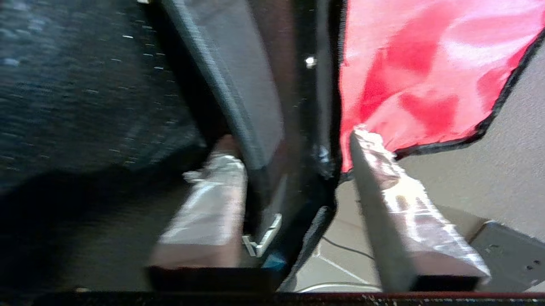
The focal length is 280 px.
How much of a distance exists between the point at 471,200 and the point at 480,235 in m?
0.068

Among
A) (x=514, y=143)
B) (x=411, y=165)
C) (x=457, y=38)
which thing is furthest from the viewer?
(x=411, y=165)

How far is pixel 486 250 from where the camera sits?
400mm

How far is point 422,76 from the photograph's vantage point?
0.711ft

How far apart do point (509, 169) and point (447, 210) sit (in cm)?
11.5

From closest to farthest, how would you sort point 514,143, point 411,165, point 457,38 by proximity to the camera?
point 457,38
point 514,143
point 411,165

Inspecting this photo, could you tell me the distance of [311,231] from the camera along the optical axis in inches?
9.73

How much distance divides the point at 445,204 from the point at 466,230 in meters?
0.054

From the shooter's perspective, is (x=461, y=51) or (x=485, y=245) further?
(x=485, y=245)

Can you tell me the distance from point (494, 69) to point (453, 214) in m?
0.252

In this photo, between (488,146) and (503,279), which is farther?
(503,279)

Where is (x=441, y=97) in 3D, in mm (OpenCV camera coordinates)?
(144, -49, 234)

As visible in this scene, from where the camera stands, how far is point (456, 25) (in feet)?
0.626

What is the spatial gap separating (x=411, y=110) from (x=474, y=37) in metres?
0.068

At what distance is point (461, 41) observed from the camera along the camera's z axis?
20.0cm

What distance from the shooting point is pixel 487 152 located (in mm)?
313

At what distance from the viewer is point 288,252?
0.768 feet

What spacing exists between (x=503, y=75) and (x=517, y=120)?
7.8 cm

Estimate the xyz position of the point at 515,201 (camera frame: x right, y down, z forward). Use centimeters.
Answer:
(29.3, 5.8, 32.9)

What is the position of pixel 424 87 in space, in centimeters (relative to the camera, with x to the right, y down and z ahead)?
(12.3, -5.5, 22.4)

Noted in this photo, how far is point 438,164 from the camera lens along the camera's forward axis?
36.2 cm

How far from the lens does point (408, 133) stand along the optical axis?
259 mm
